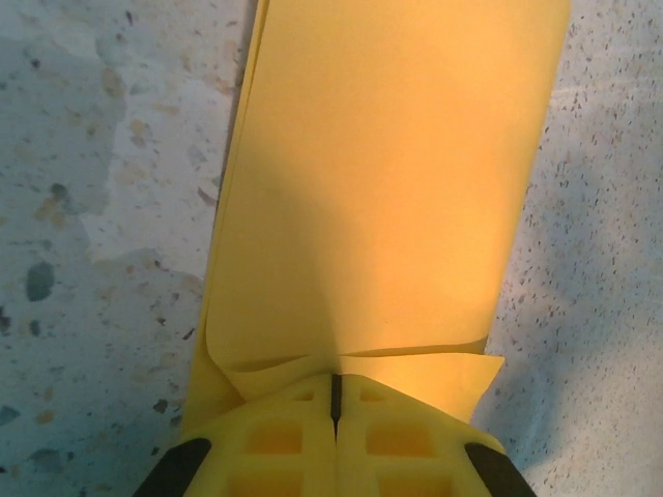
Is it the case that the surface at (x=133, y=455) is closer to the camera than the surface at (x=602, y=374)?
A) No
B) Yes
B) Yes
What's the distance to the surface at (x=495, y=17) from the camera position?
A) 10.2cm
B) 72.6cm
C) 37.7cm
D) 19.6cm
A) 10.2cm
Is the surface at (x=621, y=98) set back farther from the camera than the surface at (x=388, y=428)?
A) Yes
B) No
A) Yes
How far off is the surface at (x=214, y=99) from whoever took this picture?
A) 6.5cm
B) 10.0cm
A) 6.5cm
